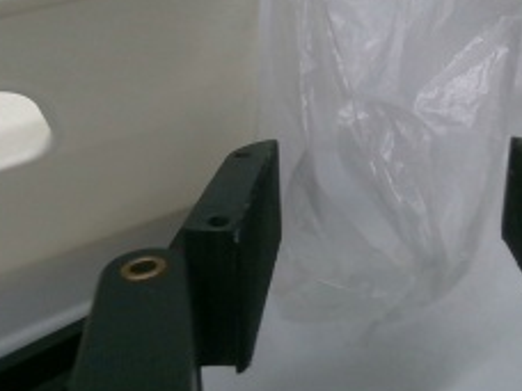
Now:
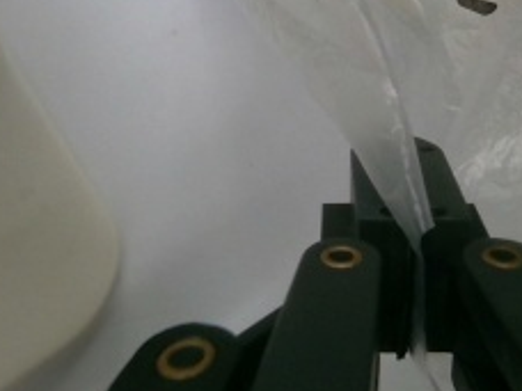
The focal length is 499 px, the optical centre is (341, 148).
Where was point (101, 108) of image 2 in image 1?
hidden
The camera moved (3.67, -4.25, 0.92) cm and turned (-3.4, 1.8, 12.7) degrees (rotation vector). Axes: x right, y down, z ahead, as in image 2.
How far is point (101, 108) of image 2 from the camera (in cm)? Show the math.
In image 1: hidden, so can't triangulate
Depth: about 21.9 cm
